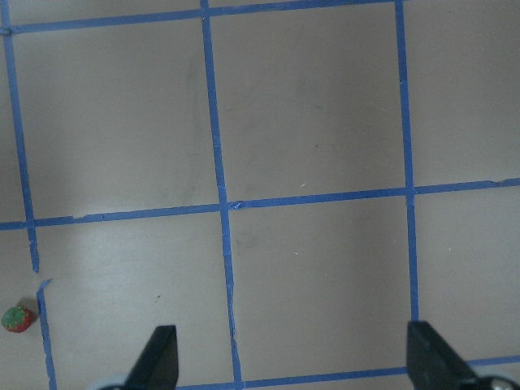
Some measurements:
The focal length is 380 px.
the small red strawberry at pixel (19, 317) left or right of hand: Left
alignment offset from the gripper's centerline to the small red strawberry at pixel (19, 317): Left by 0.311 m / down by 0.120 m
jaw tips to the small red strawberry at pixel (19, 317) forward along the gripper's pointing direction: 0.284 m
